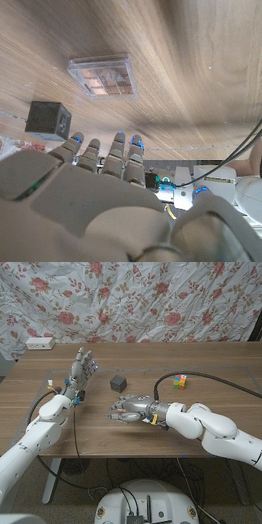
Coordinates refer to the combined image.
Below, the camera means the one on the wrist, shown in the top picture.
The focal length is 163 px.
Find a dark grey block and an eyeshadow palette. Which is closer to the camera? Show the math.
Dark grey block: at (49, 119), depth ≈ 27.5 cm
Eyeshadow palette: at (102, 75), depth ≈ 19.1 cm
Comparison: 19.1 < 27.5
Answer: eyeshadow palette
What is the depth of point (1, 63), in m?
0.197
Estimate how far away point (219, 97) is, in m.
0.229
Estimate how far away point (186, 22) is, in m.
0.130
